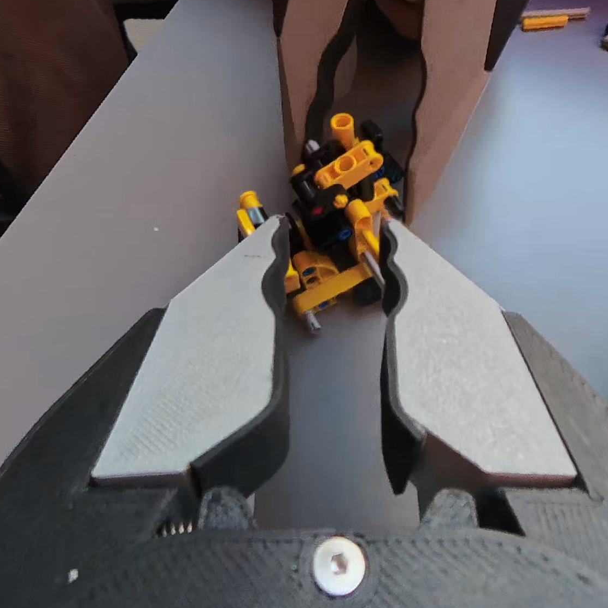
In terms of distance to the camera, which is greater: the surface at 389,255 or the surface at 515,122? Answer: the surface at 515,122
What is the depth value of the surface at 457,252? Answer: 7.2 in
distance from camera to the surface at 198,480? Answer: 2.7 in
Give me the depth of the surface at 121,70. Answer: 11.6 in
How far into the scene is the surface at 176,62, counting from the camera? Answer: 10.3 in
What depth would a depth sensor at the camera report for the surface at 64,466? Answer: 2.7 in
